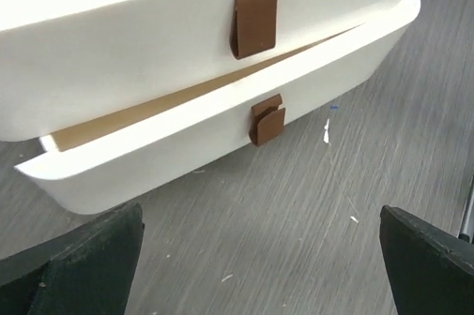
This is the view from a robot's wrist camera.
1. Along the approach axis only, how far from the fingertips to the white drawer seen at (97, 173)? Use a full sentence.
The gripper's remaining advance to be level with the white drawer seen at (97, 173) is 1.7 inches.
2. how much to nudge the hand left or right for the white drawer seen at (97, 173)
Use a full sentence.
The lateral offset of the white drawer seen at (97, 173) from the gripper fingertips is 3.2 inches to the left.
